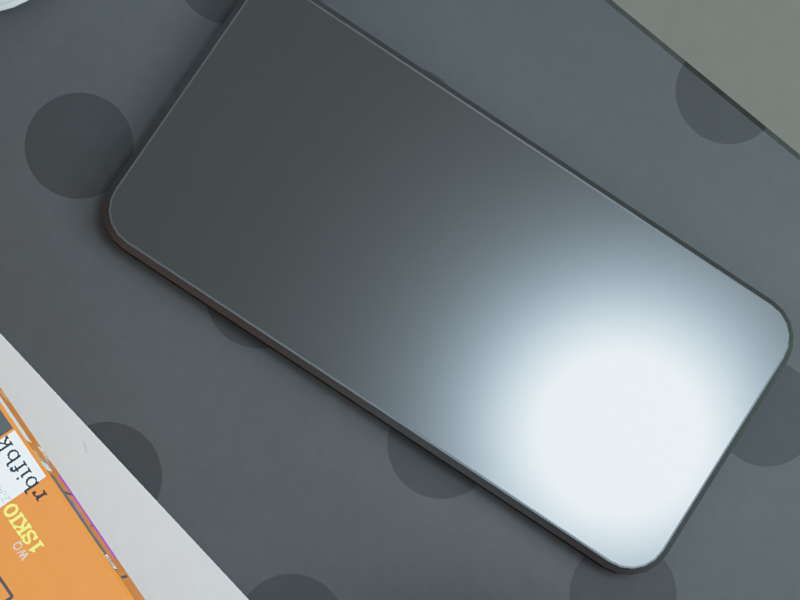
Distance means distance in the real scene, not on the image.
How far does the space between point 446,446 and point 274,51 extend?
4.12 inches

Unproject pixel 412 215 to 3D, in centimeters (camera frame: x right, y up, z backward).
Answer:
(0.3, 2.1, -49.2)

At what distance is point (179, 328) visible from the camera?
49.2cm

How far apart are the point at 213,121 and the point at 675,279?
119mm

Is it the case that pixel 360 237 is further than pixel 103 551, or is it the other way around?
pixel 360 237

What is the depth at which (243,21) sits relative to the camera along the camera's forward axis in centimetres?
49.4

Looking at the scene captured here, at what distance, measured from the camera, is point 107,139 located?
0.497m

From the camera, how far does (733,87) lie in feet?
4.429

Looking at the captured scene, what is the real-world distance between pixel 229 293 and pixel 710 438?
0.121 meters

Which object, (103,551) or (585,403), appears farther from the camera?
(585,403)

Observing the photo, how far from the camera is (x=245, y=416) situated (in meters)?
0.491

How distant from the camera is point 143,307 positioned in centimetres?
49.2

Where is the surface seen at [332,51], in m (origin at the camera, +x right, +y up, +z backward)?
(-0.016, 0.061, -0.495)

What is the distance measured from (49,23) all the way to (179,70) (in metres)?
0.034

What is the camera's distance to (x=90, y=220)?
494 mm

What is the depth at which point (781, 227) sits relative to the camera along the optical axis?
0.508m

